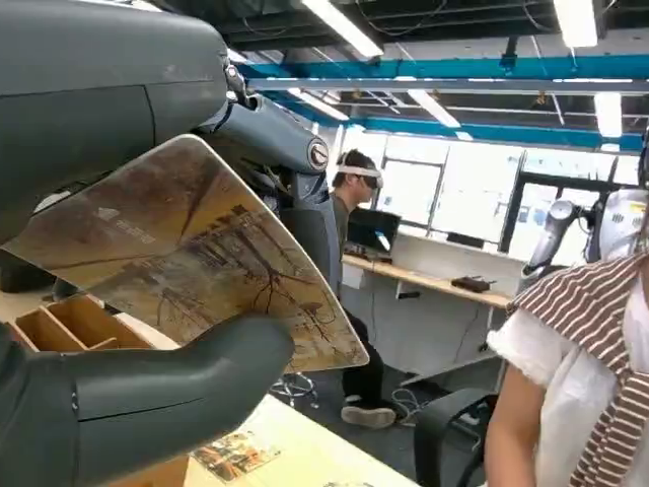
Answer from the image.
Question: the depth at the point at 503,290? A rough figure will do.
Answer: Looks like 2.25m.

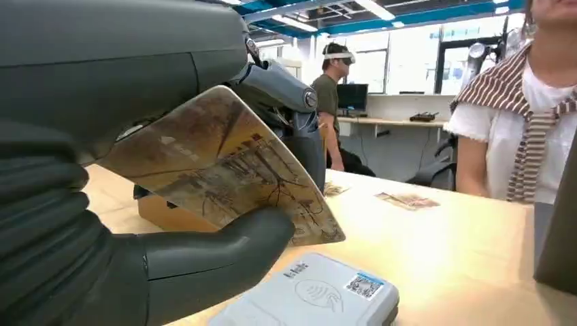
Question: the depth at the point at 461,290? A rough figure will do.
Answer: Looks like 0.25m.

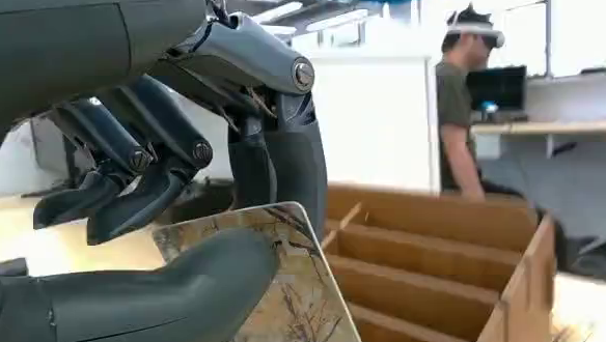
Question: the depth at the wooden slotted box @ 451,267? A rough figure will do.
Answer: Looks like 0.21m.

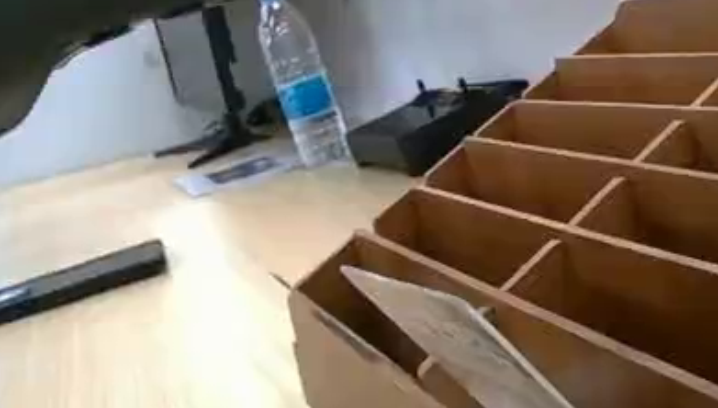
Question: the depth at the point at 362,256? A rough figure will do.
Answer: Looks like 0.28m.

